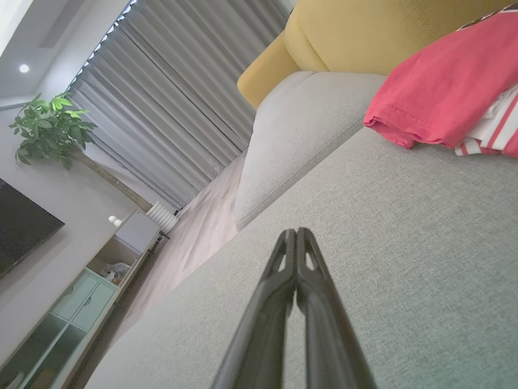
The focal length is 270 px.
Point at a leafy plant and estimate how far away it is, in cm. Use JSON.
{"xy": [50, 127], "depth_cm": 254.6}
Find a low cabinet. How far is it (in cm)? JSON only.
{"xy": [82, 302], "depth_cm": 192.6}
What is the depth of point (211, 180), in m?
3.873
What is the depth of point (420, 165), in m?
0.246
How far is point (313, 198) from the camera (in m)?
0.346
